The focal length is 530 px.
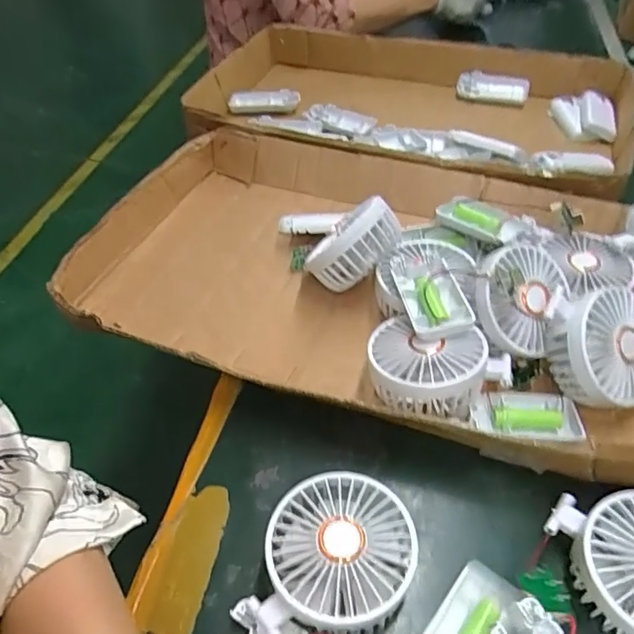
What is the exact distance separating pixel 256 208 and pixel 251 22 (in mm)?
526

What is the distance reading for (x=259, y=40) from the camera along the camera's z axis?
32.67 inches

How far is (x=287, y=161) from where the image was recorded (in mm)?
626

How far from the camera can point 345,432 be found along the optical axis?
38.5 centimetres

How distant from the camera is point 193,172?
62.3 centimetres

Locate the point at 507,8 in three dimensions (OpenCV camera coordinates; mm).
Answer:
(389, -621, 1115)

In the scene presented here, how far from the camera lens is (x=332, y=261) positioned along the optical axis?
0.441m

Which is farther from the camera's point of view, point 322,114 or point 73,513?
point 322,114

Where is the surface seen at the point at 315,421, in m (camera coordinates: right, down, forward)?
(-0.001, 0.079, 0.392)

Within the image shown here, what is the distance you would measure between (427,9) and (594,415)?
0.822 metres

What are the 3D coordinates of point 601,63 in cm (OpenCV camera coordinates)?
(38.7, -34.1, 73.4)

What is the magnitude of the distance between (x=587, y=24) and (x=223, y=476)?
3.555 feet

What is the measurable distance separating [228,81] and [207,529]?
2.369 ft

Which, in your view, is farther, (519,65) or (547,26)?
(547,26)

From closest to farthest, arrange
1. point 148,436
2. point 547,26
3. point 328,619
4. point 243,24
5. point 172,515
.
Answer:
point 328,619
point 172,515
point 243,24
point 547,26
point 148,436

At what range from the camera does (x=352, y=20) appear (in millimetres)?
837

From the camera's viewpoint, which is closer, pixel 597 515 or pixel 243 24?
pixel 597 515

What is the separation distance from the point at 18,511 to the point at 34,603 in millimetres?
48

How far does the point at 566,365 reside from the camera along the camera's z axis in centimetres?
37.4

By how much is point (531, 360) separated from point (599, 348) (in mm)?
52

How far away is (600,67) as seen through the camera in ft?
2.415

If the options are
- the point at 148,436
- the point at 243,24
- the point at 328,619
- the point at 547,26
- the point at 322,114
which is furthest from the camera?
the point at 148,436

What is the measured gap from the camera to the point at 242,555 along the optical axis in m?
0.334
